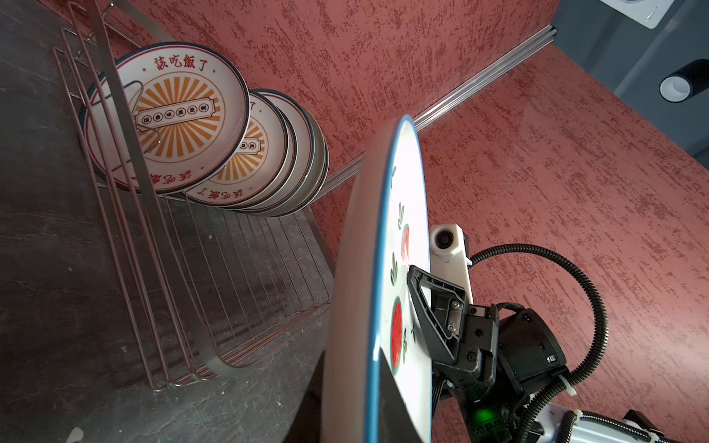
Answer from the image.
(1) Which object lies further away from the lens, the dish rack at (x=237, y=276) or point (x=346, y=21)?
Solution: point (x=346, y=21)
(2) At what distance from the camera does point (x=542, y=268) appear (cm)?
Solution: 66.0 cm
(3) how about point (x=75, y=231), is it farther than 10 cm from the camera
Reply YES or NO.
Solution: YES
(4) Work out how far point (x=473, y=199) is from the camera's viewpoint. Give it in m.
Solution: 0.765 m
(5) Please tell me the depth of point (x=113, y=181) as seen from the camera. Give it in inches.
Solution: 9.3 in
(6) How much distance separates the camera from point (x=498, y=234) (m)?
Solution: 0.717 m
